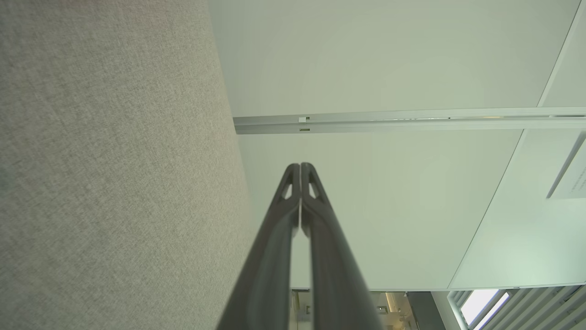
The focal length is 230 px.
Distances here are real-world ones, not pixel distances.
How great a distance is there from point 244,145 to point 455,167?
734 millimetres

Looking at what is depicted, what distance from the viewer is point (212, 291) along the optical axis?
295 millimetres

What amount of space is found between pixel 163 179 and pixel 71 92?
0.101 m

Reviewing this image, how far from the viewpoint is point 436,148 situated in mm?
721

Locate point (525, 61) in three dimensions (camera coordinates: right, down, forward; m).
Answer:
(0.647, -0.266, 0.599)

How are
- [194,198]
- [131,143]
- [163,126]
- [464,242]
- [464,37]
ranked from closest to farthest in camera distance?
[131,143] → [163,126] → [194,198] → [464,37] → [464,242]

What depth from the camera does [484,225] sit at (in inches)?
34.13

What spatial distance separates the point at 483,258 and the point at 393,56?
0.987 meters

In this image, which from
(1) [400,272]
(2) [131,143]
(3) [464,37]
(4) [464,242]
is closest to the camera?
(2) [131,143]

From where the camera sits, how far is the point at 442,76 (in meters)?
0.626

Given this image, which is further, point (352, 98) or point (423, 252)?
point (423, 252)

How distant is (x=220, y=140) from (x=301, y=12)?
0.456m

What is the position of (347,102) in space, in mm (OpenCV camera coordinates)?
(166, -169, 705)

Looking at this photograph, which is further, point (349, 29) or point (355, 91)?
point (355, 91)

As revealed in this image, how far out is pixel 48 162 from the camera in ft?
0.380

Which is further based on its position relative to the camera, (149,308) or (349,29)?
(349,29)

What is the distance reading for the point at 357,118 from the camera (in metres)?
0.725

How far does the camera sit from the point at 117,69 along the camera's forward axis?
159 millimetres

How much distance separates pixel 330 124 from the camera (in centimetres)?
75.2

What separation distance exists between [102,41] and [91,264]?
15.0cm

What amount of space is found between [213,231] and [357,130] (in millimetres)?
579

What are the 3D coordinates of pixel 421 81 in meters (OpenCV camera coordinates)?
(0.366, -0.214, 0.641)

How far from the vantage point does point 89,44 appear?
0.452 ft
